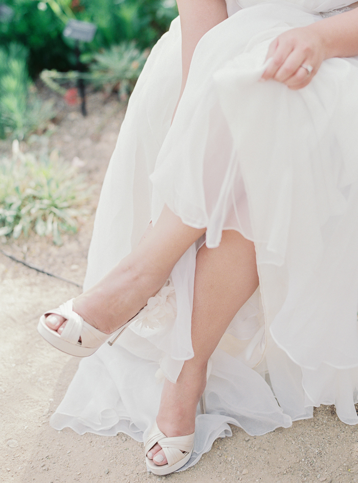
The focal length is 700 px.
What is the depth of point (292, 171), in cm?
96.9
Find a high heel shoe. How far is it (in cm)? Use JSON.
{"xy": [94, 338], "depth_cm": 107.8}
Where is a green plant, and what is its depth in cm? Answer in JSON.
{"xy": [105, 70], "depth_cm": 224.5}
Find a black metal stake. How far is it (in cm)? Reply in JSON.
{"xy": [80, 79], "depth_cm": 213.7}
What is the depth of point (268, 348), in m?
1.16
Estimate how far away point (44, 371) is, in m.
1.30
